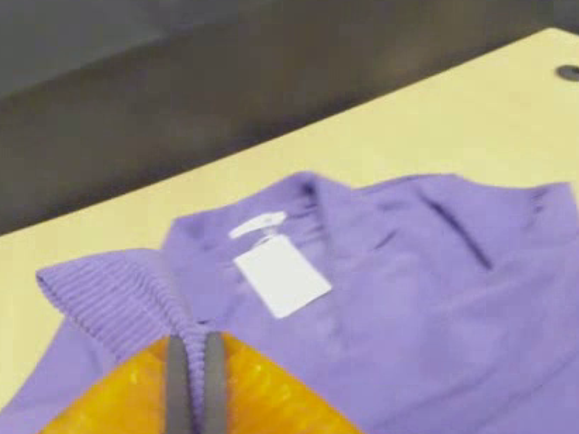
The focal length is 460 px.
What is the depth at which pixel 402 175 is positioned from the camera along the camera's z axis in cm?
46.5

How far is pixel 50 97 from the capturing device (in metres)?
0.51

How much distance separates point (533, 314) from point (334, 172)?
28.4 centimetres

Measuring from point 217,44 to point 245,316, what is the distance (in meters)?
0.39

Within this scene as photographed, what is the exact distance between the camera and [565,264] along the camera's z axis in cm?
30.3

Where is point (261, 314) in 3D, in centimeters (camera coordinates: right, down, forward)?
(-2.0, 8.9, 35.4)

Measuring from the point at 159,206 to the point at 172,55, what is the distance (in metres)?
0.22

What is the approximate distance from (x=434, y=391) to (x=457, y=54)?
589mm

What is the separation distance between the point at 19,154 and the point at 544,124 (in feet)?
2.28

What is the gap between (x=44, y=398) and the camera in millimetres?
295

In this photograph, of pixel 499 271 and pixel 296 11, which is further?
pixel 296 11

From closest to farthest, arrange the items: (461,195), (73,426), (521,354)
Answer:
(73,426), (521,354), (461,195)

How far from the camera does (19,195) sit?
1.938 ft

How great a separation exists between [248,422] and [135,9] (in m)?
0.54

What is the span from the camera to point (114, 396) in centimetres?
10.0

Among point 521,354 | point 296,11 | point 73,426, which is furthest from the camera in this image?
point 296,11

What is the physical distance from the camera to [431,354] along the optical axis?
0.938 ft

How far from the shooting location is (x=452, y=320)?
0.991 feet

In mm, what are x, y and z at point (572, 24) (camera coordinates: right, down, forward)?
(585, -376, 684)

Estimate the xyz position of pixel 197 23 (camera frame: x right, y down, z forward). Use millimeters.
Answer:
(-109, -274, 506)

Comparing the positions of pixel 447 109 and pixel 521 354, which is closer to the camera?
pixel 521 354

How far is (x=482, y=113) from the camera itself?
0.52 m
